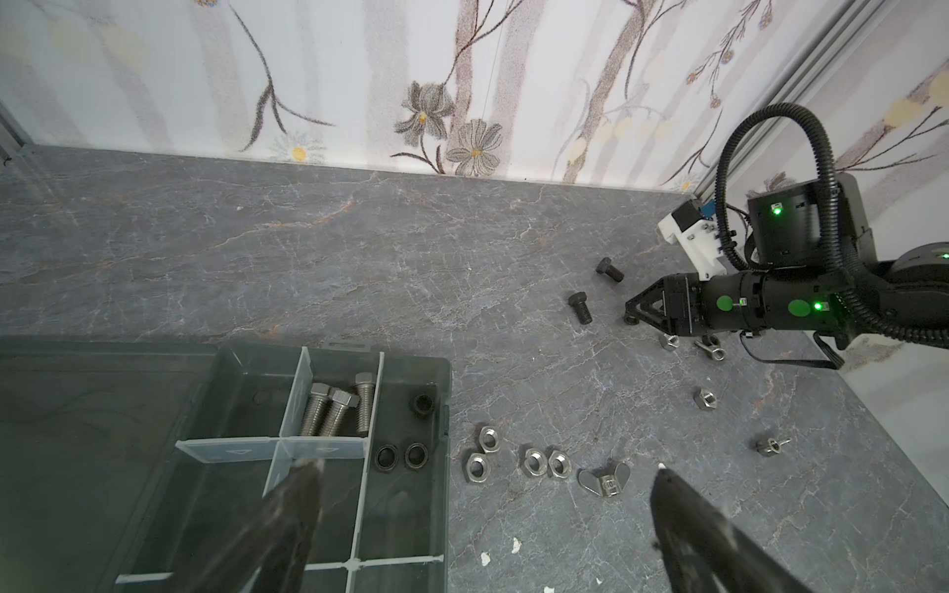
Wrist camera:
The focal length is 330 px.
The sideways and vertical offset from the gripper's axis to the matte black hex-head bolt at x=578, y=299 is 13.4 centimeters to the right and 12.5 centimeters down.
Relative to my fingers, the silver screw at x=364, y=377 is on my left.
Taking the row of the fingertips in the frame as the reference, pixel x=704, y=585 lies below it.
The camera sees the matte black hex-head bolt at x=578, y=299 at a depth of 45.8 centimeters.
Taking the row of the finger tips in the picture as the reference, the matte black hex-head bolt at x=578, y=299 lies above it.
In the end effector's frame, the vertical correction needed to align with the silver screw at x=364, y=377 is 12.0 centimeters down.
